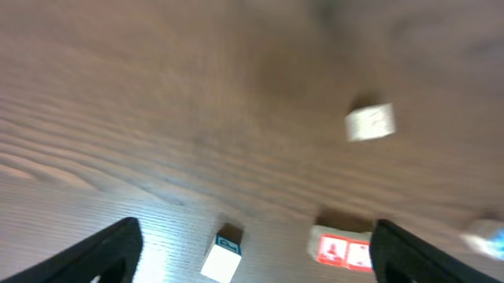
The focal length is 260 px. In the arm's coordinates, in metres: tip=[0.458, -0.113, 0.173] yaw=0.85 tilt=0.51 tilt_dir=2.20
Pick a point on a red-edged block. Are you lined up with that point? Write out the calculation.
Red-edged block: at (343, 251)
Going straight down, the gripper lands at: (231, 178)
Offset right in the image ≈ 0.114 m
Offset up in the image ≈ -0.074 m
Image right, in the arm's axes = (cos(yaw), sin(yaw)) = (cos(0.85), sin(0.85)) = (0.660, 0.751)
Image up, in the arm's axes = (-sin(yaw), cos(yaw)) = (-0.751, 0.660)
Move = offset right × image right + offset up × image up = 0.114 × (0.660, 0.751) + (-0.074) × (-0.751, 0.660) = (0.131, 0.037) m
New position = tip + move = (0.458, -0.113) + (0.131, 0.037) = (0.589, -0.076) m
Distance to move = √(0.131² + 0.037²) = 0.136 m
Lined up (within 0.02 m)? 0.136 ≥ 0.02, so no
